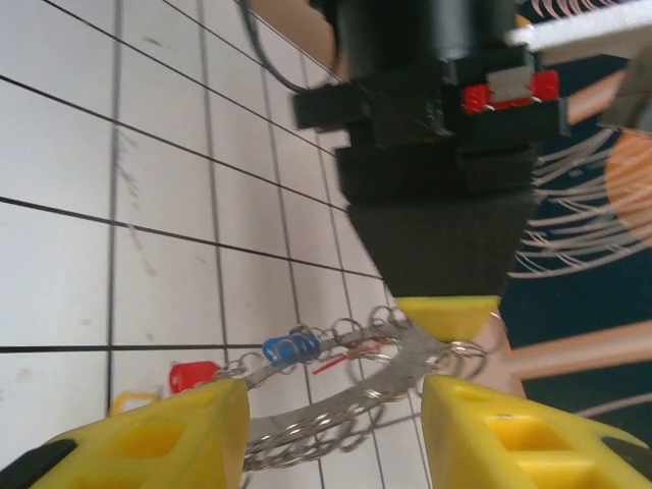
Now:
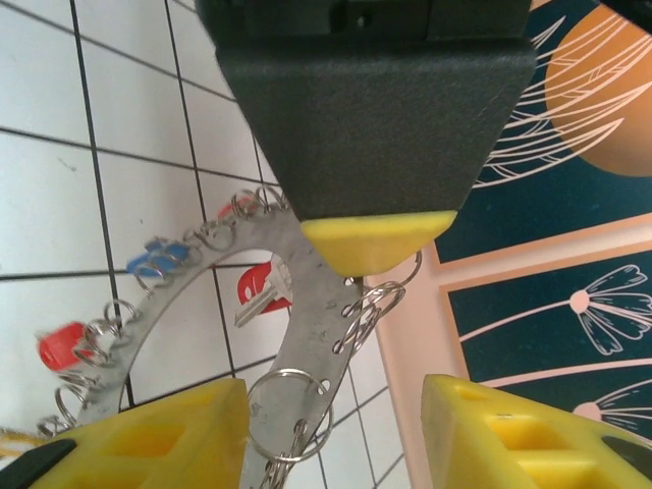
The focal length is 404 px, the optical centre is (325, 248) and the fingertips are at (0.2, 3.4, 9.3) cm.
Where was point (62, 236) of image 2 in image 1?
[193, 315]
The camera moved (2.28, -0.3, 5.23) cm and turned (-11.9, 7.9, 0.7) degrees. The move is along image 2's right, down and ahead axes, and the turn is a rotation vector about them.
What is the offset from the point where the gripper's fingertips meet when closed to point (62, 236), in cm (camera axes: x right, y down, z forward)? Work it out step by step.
Match in image 1: (193, 315)
Lens distortion: small
Without the rotation = (193, 315) rotated by (11.9, -7.9, -0.7) degrees = (131, 234)
Shift in x = 131 − 62 = 69 px
Pixels from centre = 131 − 325 = -194 px
Depth = (focal length × move right − pixels from centre × move ahead) ÷ shift = (404 × 2.28 − (-194) × 5.23) ÷ 69 = (921.12 − (-1014.62)) ÷ 69 = 1935.74 ÷ 69 = 28.1 cm
Right of the camera ≈ -18.6 cm
Down from the camera ≈ -0.8 cm
Offset = (right, down, depth) − fingertips = (-18.6, -0.8, 28.1) − (0.2, 3.4, 9.3) = (-18.8, -4.2, 18.8) cm
If I closed now, would that point be between the fingertips? no
